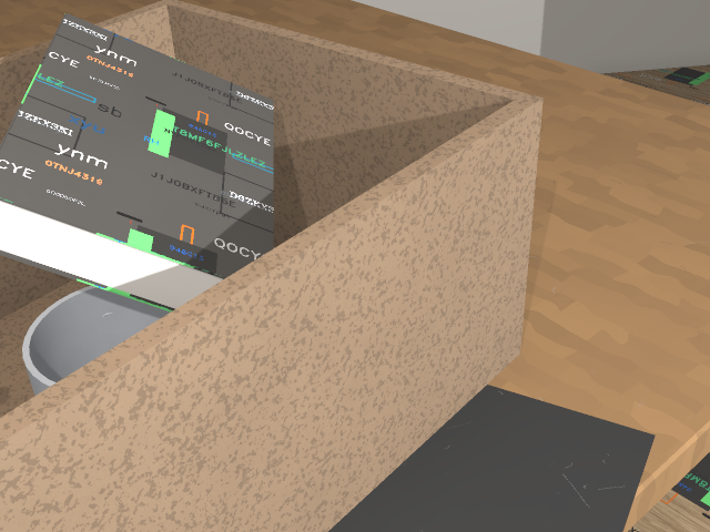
<question>depth of the book at (130, 172)
(in meters) No need to be exact.</question>
<answer>0.42</answer>
<question>Which is farther out, the spot at (221, 430) or the spot at (416, 387)?</question>
<answer>spot at (416, 387)</answer>
<question>At what distance from the camera does the spot at (316, 88) appear, in meters? No need to be exact.</question>
<answer>0.55</answer>
<question>How far from the camera would you say the spot at (280, 366) is, in meters? No need to be exact.</question>
<answer>0.37</answer>
<question>what depth is the spot at (563, 327) at
(in meters) No need to be exact.</question>
<answer>0.58</answer>
<question>dist the book at (130, 172) to the spot at (416, 387), in meters? No need to be exact.</question>
<answer>0.18</answer>
<question>Depth to the spot at (345, 160), please. (in meters) No need to be exact.</question>
<answer>0.57</answer>
